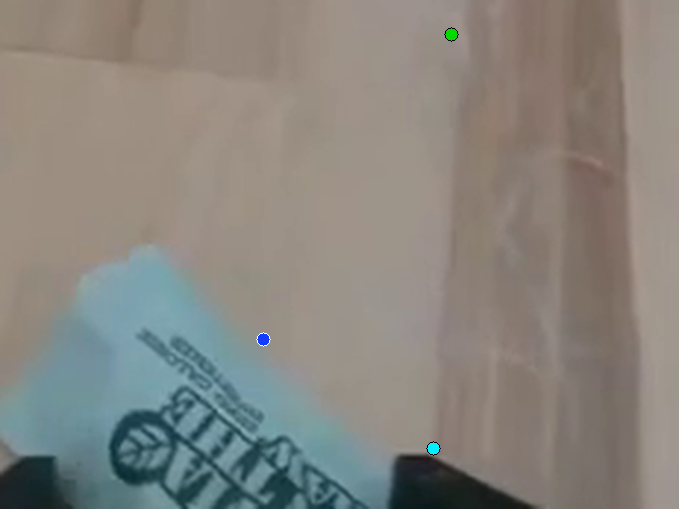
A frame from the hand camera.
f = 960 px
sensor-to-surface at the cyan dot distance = 101 mm
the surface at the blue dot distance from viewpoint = 99 mm
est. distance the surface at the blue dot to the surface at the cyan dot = 21 mm
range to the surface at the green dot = 126 mm
